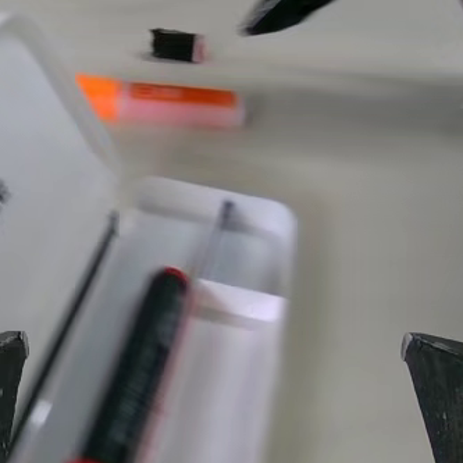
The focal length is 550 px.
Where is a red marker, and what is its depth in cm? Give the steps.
Location: (121, 420)
Opposite edges: (96, 415), (142, 431)
Size in pixels = sqrt((142 - 96)^2 + (431 - 415)^2) = 49 px
Physical size ≈ 1.7 cm
Distance from the camera = focal length * physical size / size in pixels = 550 * 1.7 / 49 = 19.1 cm
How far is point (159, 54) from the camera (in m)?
0.389
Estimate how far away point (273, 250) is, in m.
0.266
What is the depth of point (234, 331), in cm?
23.4
